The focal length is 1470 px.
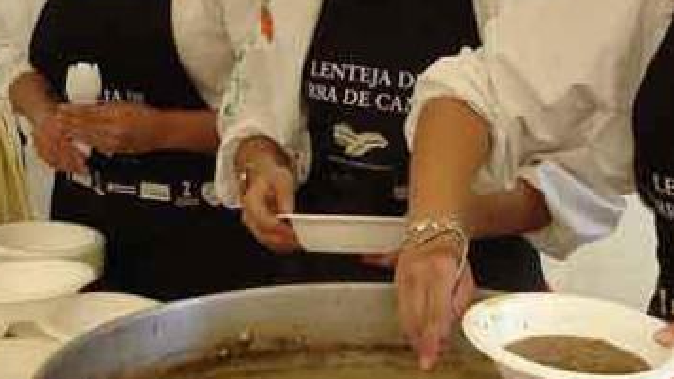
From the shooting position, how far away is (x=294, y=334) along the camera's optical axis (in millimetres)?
1315

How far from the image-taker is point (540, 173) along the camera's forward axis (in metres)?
1.97

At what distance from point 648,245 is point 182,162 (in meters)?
0.98

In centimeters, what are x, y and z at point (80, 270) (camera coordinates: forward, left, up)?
(188, 33, -10)

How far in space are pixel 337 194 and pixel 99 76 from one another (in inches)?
21.1

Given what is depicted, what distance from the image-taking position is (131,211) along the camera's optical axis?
262 centimetres

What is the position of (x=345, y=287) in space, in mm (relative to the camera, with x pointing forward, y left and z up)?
(1318, -7, -86)

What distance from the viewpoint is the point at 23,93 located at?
8.86 feet

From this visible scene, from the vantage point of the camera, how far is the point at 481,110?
1.73 meters

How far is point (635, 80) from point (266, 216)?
550mm

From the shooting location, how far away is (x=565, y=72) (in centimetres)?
171

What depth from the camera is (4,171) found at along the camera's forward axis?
290 centimetres

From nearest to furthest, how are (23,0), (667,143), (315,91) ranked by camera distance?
(667,143), (315,91), (23,0)

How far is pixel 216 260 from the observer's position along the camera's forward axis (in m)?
2.62

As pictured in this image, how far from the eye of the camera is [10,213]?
286 centimetres

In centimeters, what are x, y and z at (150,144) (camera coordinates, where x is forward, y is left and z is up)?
(251, 32, 8)

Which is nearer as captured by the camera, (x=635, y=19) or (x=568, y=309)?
(x=568, y=309)

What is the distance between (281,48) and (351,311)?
1.04m

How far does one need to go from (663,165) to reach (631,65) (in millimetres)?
131

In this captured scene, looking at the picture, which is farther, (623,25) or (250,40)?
(250,40)

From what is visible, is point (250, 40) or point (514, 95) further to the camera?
point (250, 40)

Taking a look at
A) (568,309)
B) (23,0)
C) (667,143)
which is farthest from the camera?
(23,0)

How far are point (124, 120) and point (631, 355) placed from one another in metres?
1.42
